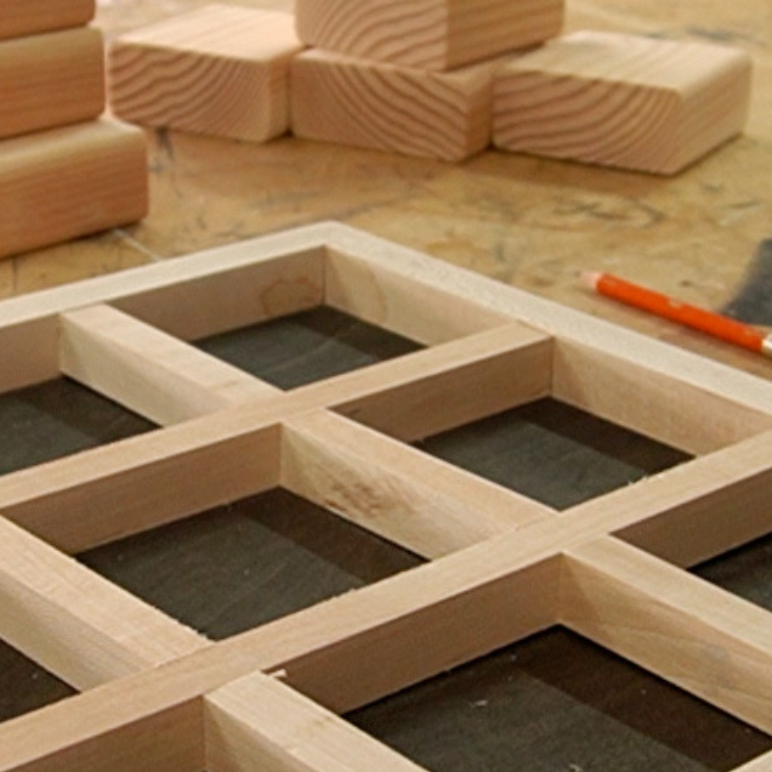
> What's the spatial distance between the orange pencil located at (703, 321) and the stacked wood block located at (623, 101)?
Approximately 212 mm.
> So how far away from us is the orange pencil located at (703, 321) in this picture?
Approximately 1096 mm.
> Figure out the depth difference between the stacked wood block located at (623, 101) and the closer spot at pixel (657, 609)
Approximately 450 mm.
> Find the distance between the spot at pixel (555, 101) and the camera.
Approximately 1295 mm.
